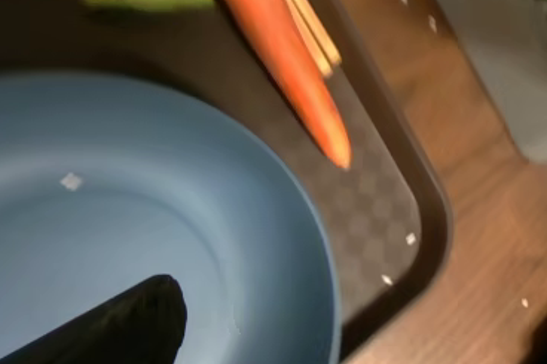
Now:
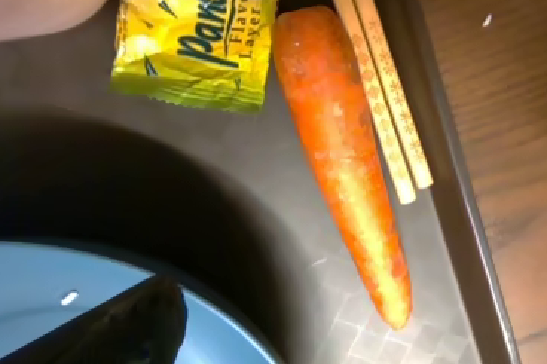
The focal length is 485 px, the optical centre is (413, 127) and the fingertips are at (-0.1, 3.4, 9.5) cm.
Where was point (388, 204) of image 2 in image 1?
[315, 64]
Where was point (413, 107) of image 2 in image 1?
[315, 9]
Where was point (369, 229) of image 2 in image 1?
[306, 79]
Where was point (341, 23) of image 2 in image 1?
out of view
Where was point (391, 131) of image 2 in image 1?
[303, 25]
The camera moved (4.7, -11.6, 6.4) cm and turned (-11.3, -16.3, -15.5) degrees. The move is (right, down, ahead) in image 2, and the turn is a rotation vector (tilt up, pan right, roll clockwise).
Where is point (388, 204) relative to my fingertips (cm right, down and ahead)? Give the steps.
Match in image 1: (315, 64)
Lens distortion: small
Without the rotation = (315, 64) rotated by (11.3, 16.3, 15.5) degrees = (486, -42)
Disparity in y = -42 - 204 = -246 px
Pixels from centre = -42 - 127 = -169 px
Depth = (focal length * move down - pixels from centre * move ahead) / disparity = (485 * (-11.6) - (-169) * 6.4) / (-246) = (-5626 - (-1081.6)) / (-246) = -4544.4 / (-246) = 18.5 cm
Right of the camera = (x - centre x) * depth / focal length = (388 - 413) * 18.5 / 485 = -1.0 cm
Down from the camera = (y - centre y) * depth / focal length = (204 - 127) * 18.5 / 485 = 2.9 cm
From the fingertips = (right, down, depth) - fingertips = (-1.0, 2.9, 18.5) - (-0.1, 3.4, 9.5) = (-0.9, -0.5, 9.0) cm
Between the fingers? no
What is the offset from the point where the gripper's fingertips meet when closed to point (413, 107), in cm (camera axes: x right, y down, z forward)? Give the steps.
Match in image 1: (315, 9)
Lens distortion: small
Without the rotation = (315, 9) rotated by (11.3, 16.3, 15.5) degrees = (502, -102)
Disparity in y = -102 - 107 = -209 px
Pixels from centre = -102 - 127 = -229 px
Depth = (focal length * move down - pixels from centre * move ahead) / disparity = (485 * (-11.6) - (-229) * 6.4) / (-209) = (-5626 - (-1465.6)) / (-209) = -4160.4 / (-209) = 19.9 cm
Right of the camera = (x - centre x) * depth / focal length = (413 - 413) * 19.9 / 485 = 0.0 cm
Down from the camera = (y - centre y) * depth / focal length = (107 - 127) * 19.9 / 485 = -0.8 cm
From the fingertips = (right, down, depth) - fingertips = (0.0, -0.8, 19.9) - (-0.1, 3.4, 9.5) = (0.1, -4.2, 10.4) cm
Between the fingers? no
